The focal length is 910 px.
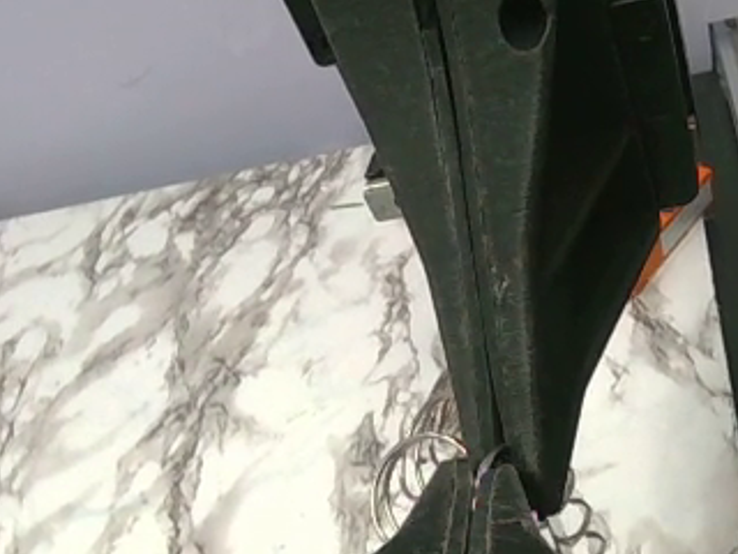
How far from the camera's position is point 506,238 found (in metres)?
0.15

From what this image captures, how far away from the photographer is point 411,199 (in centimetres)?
15.8

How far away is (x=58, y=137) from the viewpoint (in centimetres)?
88.4

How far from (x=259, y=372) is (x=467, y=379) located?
460 mm

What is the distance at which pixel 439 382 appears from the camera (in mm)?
534

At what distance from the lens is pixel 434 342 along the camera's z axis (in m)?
0.56

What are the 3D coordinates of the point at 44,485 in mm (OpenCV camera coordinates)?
(-200, 132, 592)

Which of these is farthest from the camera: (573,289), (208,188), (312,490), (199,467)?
(208,188)

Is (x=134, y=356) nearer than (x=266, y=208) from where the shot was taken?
Yes

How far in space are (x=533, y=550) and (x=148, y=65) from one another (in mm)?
771

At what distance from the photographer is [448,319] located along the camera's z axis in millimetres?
154

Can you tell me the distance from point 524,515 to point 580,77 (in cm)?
8.2

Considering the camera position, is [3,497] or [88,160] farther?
[88,160]

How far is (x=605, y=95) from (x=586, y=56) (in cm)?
1.2

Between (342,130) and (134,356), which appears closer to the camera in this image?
(134,356)

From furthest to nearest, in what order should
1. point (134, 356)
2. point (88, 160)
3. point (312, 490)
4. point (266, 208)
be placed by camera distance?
point (88, 160) → point (266, 208) → point (134, 356) → point (312, 490)

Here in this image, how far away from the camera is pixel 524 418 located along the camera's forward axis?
0.15 metres

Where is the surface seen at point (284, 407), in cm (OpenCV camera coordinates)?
(-5.1, 8.1, 56.6)

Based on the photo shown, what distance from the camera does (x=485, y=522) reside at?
0.11 metres

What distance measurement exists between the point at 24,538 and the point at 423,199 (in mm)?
488

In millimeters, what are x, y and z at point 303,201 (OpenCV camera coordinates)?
(-49, -57, 737)

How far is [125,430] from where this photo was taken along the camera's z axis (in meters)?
0.60

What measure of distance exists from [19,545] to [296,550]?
18.5 centimetres
